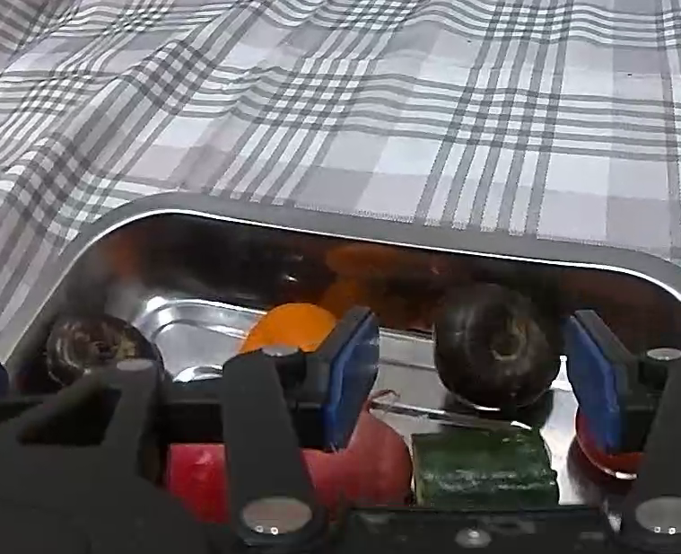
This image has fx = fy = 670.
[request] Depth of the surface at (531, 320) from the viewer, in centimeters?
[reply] 22 cm.
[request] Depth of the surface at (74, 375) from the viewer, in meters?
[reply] 0.23 m.
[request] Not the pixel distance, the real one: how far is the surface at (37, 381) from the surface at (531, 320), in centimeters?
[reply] 18 cm.
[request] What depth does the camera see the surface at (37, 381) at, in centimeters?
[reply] 24 cm.
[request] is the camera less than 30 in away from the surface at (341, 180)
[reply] Yep.
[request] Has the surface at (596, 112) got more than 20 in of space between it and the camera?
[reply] Nope.
